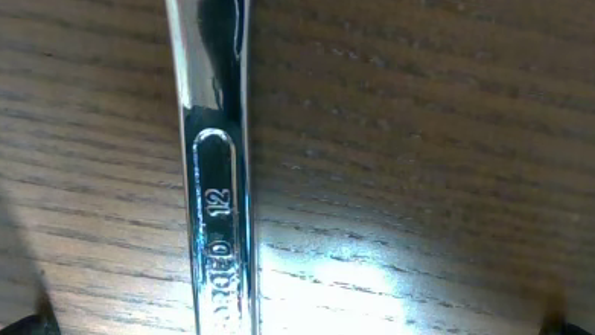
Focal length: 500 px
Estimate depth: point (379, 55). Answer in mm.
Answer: Around 72 mm.
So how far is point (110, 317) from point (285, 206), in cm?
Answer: Around 4.1 cm.
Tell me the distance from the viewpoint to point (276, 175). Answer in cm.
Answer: Around 8.1 cm.
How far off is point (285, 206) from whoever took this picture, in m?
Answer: Around 0.083 m.
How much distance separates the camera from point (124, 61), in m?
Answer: Around 0.073 m.
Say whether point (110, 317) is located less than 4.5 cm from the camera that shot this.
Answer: No.
